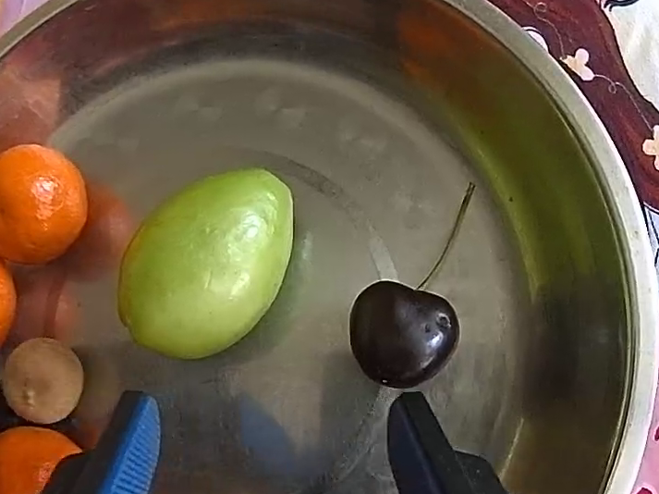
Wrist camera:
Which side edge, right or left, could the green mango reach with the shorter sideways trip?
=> left
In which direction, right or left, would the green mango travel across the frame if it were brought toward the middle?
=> right
